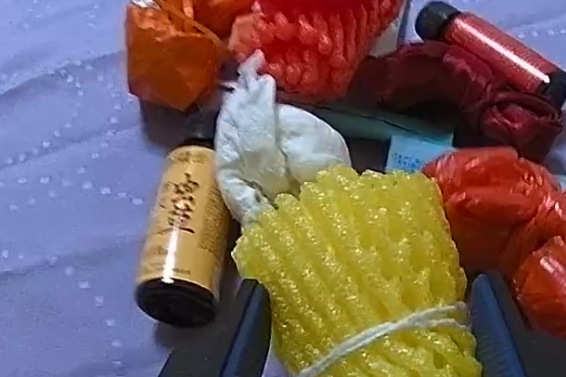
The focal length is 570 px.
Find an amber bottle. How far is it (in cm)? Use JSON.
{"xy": [183, 232], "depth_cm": 14.9}
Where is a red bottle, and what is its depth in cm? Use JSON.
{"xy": [494, 51], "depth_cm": 21.2}
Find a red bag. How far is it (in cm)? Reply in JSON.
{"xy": [557, 244], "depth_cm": 13.0}
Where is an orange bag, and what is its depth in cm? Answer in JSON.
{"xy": [176, 26], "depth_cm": 19.6}
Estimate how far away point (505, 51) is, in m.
0.211
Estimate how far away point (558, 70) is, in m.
0.202
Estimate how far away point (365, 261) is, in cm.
11.6
